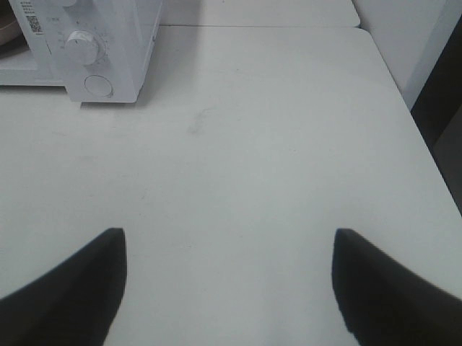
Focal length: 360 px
Estimate the round button's real width, not how big it looks in the image.
Roughly 36 millimetres.
